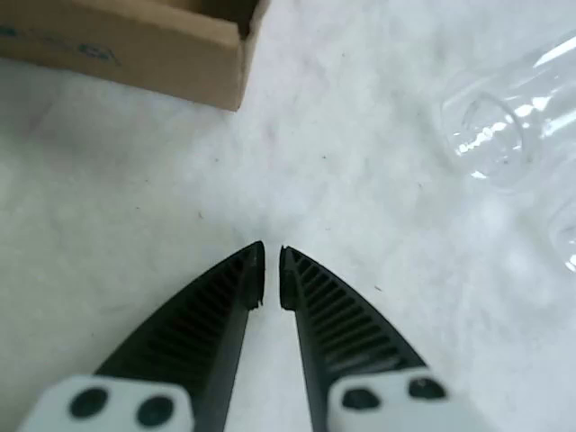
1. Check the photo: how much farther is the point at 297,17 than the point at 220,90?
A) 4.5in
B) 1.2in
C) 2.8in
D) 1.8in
B)
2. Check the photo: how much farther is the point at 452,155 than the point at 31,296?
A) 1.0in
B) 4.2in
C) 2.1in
A)
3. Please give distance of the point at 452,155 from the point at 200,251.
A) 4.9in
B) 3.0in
A)
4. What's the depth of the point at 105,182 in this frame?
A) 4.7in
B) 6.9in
B)
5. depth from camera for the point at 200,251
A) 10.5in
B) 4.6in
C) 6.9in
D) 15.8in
C)
